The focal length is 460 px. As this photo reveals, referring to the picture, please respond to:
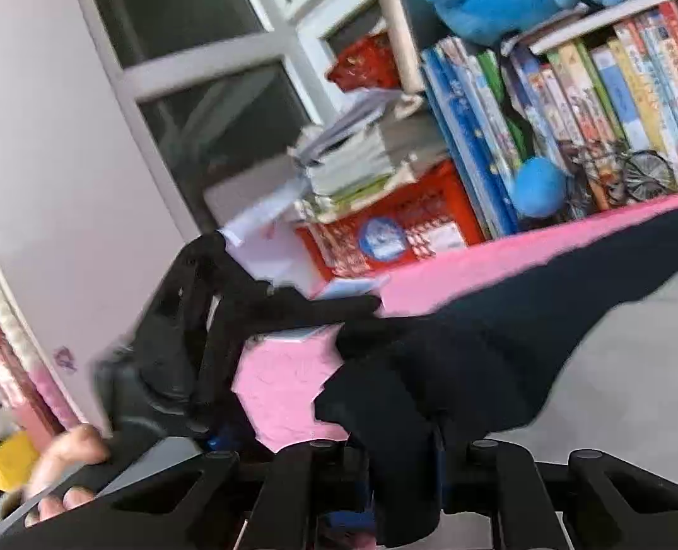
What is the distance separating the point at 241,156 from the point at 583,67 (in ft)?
2.001

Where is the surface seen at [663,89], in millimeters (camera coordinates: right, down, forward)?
(362, -225, 423)

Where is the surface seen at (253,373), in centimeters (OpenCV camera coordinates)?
(-11.8, 13.2, 62.7)

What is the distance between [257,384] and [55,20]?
0.726 meters

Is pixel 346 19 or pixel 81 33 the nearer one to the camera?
pixel 81 33

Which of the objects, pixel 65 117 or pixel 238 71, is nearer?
pixel 65 117

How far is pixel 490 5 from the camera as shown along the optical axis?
1.628 feet

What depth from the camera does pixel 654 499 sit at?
6.1 cm

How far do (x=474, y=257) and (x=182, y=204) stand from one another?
0.478 m

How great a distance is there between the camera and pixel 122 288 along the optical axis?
669mm

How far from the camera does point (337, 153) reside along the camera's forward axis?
2.304 feet

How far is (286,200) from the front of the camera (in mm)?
833

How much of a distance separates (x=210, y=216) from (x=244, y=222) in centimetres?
9.6

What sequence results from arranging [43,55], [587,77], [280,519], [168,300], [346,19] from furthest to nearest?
[346,19]
[43,55]
[587,77]
[168,300]
[280,519]

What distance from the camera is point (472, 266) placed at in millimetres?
557

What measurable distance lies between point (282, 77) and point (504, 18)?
1.860 feet

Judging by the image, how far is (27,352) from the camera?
57.2 cm

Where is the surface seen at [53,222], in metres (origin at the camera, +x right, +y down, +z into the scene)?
(-0.431, -0.084, 0.616)

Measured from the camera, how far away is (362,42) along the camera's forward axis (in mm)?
638

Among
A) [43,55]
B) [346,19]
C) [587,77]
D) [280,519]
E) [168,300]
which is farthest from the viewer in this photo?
[346,19]

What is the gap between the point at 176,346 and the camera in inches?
7.92

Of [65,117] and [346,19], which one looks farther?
[346,19]

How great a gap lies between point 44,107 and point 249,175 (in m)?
0.404
